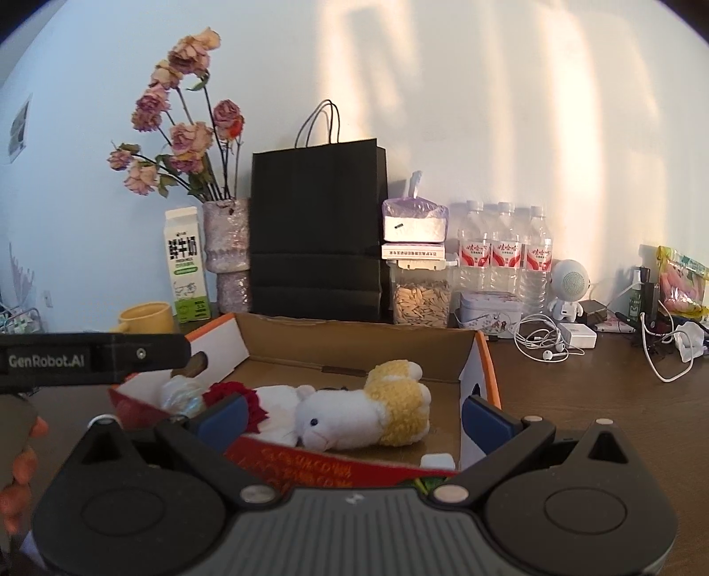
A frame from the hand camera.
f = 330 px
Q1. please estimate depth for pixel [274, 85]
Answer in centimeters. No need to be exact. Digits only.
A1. 59

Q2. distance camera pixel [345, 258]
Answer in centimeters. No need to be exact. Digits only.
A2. 56

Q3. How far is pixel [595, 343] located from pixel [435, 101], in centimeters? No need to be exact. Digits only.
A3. 55

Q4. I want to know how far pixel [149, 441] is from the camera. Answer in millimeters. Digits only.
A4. 73

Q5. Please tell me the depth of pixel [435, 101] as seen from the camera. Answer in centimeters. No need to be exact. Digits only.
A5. 54

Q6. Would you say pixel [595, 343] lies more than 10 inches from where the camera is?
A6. Yes

